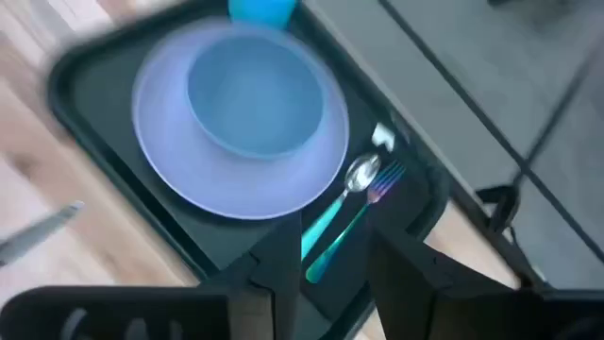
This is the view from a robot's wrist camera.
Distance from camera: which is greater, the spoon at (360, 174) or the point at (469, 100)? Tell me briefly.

The point at (469, 100), by depth.

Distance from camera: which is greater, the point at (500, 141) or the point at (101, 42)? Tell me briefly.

The point at (500, 141), by depth.

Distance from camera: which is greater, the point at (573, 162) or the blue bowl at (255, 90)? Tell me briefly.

The point at (573, 162), by depth.

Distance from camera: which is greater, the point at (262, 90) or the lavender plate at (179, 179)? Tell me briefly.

The point at (262, 90), by depth.

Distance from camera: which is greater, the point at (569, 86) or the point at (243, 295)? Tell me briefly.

The point at (569, 86), by depth.

